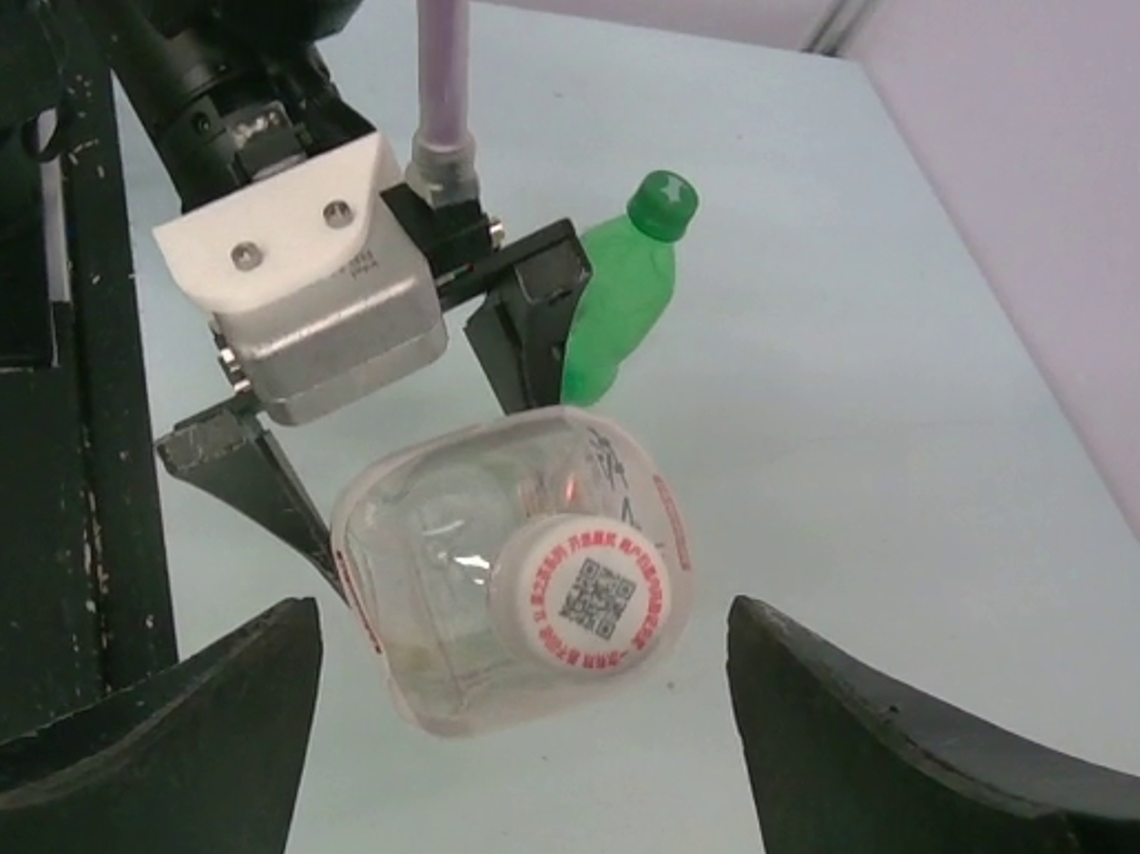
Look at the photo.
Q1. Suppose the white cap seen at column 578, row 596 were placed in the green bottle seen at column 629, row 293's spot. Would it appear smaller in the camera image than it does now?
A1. Yes.

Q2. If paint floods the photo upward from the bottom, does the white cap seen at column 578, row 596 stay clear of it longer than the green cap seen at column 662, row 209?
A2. No.

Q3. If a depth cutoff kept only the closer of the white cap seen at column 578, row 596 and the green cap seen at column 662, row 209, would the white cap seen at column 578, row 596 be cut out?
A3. No.

